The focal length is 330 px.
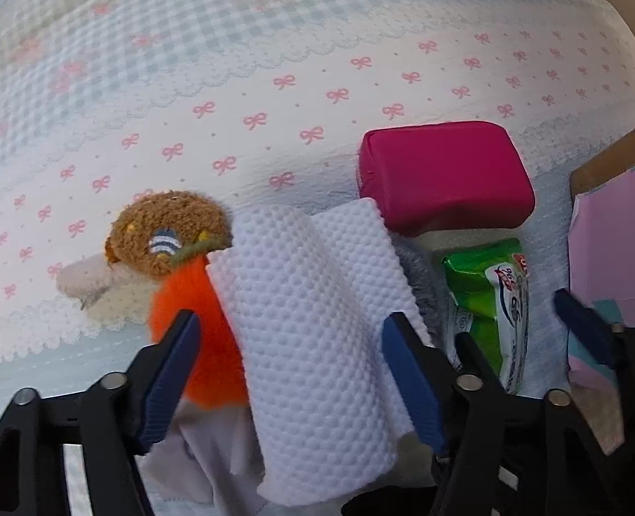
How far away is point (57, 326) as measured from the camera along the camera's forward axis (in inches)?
7.13

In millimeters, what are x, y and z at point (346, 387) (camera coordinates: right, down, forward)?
(11, 45, 109)

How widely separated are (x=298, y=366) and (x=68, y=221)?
0.666 ft

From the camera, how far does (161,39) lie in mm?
216

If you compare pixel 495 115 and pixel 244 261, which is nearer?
pixel 244 261

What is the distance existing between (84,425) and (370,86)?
24.2 cm

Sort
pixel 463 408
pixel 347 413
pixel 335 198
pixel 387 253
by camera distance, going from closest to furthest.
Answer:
pixel 463 408, pixel 347 413, pixel 387 253, pixel 335 198

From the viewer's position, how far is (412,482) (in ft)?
0.572

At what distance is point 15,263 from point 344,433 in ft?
0.888

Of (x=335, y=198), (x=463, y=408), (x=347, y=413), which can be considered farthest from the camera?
(x=335, y=198)

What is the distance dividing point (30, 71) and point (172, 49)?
0.185 m

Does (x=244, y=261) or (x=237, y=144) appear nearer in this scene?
(x=244, y=261)

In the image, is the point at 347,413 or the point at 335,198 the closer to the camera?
the point at 347,413

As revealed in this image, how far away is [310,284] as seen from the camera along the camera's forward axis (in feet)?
0.401

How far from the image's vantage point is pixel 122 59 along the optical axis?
0.213m

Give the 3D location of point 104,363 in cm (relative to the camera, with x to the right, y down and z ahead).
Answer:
(-13.8, 7.2, 17.9)

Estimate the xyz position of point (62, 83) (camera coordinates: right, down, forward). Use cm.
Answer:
(-23.4, -16.0, 20.9)

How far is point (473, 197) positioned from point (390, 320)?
0.092 metres

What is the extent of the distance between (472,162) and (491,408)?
0.135 metres

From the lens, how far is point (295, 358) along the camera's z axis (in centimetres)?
11.3

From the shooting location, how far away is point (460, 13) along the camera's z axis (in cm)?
22.9

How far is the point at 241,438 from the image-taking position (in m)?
0.166

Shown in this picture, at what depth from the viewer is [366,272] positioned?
0.136m
